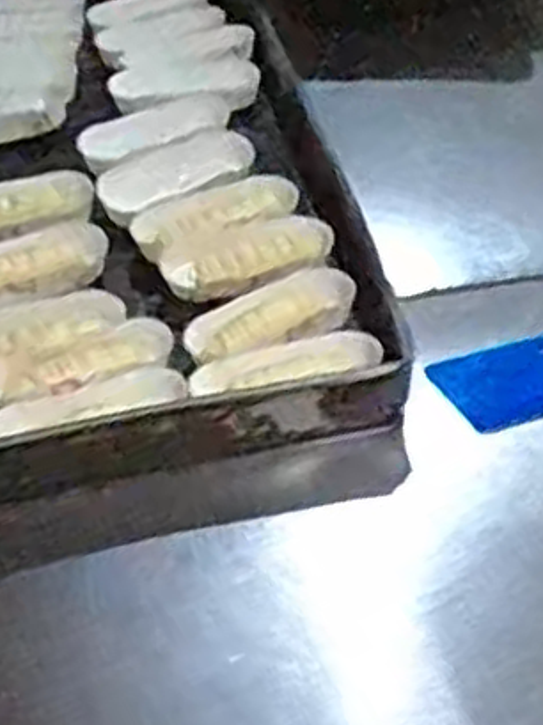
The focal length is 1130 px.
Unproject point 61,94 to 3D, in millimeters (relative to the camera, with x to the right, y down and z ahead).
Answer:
(-240, -305, 1343)

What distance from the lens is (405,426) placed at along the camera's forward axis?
2.976 ft

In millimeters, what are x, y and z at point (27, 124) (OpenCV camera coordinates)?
(-263, -256, 1269)

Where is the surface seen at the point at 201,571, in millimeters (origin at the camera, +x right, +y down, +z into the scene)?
(-51, 153, 819)

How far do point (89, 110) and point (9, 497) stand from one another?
56.6 centimetres

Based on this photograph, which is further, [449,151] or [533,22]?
[533,22]

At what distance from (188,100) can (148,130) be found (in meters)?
0.064

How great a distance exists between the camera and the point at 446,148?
1.259 metres

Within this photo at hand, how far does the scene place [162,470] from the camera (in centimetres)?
89.0

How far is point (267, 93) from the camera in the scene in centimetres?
127.1

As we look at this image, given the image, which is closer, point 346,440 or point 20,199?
point 346,440

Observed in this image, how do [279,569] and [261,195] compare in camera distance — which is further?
[261,195]

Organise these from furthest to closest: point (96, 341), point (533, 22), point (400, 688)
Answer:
point (533, 22) > point (96, 341) > point (400, 688)

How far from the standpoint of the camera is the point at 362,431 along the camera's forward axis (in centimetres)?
90.5

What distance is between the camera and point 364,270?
1006mm

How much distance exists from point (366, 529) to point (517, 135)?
1.914 ft

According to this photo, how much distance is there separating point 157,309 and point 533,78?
575 mm

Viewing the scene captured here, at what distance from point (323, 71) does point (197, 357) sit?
605mm

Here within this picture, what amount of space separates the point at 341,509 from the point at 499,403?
174 mm

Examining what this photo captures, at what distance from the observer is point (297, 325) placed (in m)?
0.977

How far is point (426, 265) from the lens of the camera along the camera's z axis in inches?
43.74

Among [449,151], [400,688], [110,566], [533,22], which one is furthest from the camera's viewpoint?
[533,22]

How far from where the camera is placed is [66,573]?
839mm
